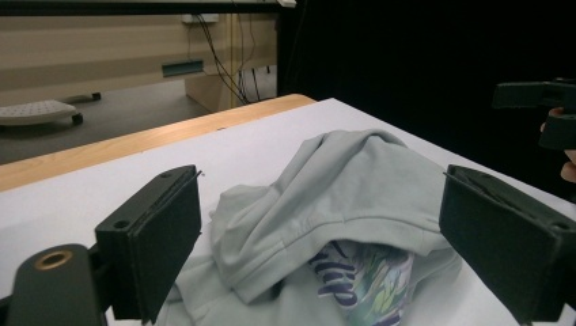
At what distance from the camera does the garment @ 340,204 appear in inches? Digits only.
9.0
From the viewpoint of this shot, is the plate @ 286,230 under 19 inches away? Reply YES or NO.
not in this picture
